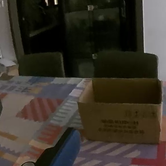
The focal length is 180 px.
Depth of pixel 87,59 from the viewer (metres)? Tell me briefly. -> From the viewpoint of this photo, pixel 87,59 is 1.977 metres away.
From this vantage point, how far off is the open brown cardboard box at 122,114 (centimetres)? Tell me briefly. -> The camera is separated from the open brown cardboard box at 122,114 by 47.1 centimetres.
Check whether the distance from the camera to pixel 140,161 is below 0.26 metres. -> no
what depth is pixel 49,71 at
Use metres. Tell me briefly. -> The distance between the lens and pixel 49,71 is 1.196 metres.
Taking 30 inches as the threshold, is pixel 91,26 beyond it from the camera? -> yes
